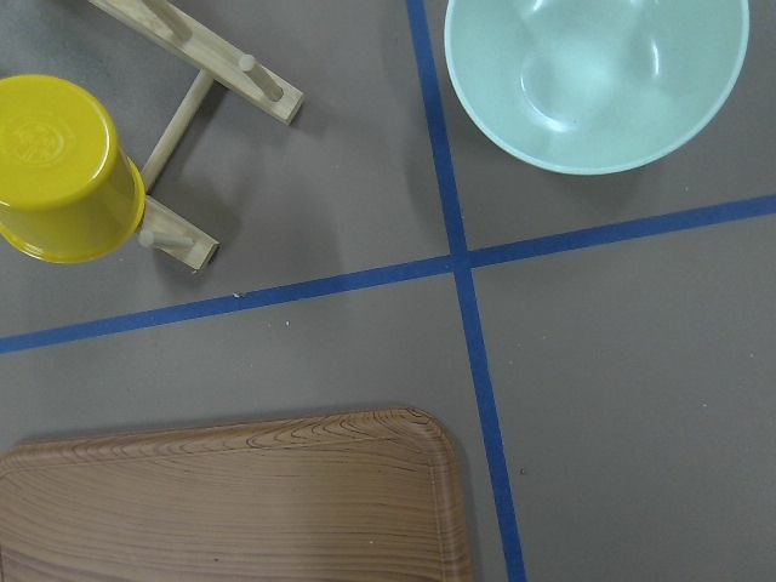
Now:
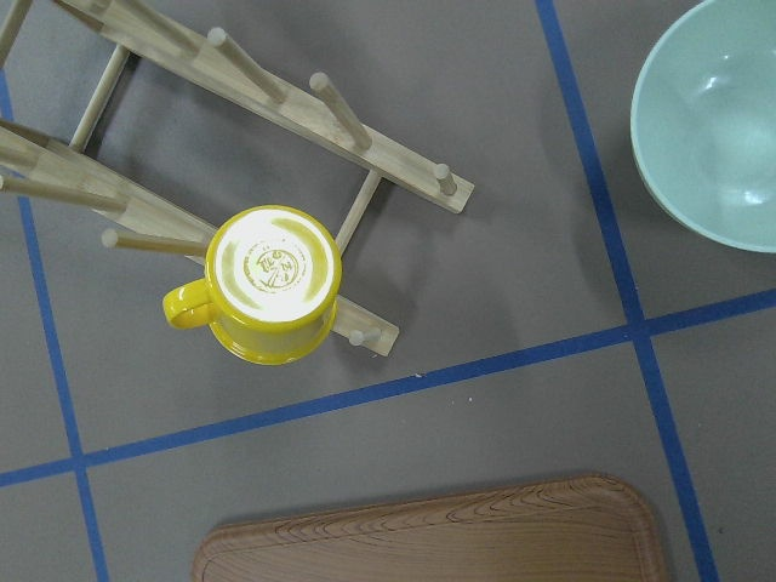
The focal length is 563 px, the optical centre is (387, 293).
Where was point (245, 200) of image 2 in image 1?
hidden
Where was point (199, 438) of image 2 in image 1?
[5, 348]
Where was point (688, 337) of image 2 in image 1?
[507, 271]
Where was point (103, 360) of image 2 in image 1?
out of view
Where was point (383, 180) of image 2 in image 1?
[215, 82]
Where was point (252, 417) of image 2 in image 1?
[62, 329]
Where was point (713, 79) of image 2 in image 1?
out of view
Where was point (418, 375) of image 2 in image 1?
[237, 295]
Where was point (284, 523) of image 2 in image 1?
[83, 441]
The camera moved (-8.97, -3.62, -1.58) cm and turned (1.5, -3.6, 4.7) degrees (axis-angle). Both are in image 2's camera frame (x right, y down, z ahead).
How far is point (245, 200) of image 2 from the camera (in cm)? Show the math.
Same point in image 1: hidden, so can't triangulate
Depth: about 39.0 cm
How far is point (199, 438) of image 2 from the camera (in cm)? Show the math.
Same point in image 1: (5, 348)
Lens distortion: small
Corrected for the turn = (5, 348) rotated by (-1.5, 3.6, -4.7) degrees = (59, 389)
Disparity in x = 59 - 199 = -140 px
Pixels from centre = 59 - 387 = -328 px
Depth = (focal length * move right - pixels from centre * move ahead) / disparity = (563 * (-8.97) - (-328) * (-1.58)) / (-140) = (-5050.11 - 518.24) / (-140) = -5568.35 / (-140) = 39.8 cm
